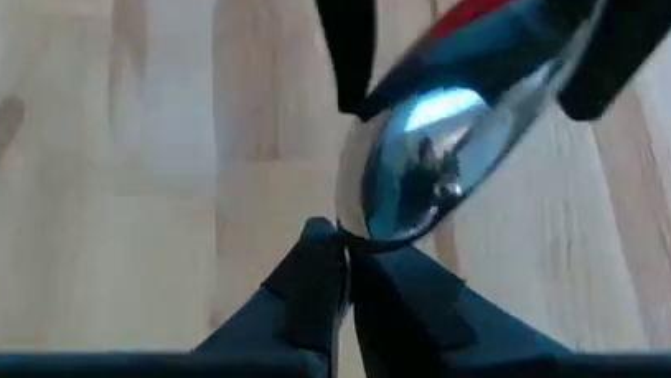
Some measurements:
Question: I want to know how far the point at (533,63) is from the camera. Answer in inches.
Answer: 2.7 inches

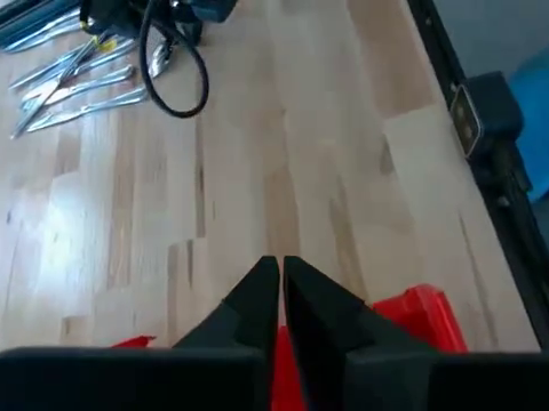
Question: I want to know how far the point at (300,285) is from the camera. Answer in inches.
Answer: 3.3 inches

